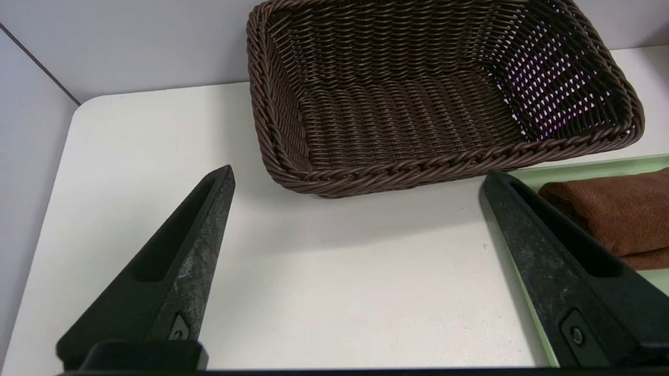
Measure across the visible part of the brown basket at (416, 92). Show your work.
True size ≈ 29.9 cm
Opposite edges: (252, 98), (637, 98)
Apparent size = 637 - 252 = 385 px
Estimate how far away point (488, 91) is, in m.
0.38
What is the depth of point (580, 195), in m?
0.27
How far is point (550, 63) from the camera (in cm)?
32.1
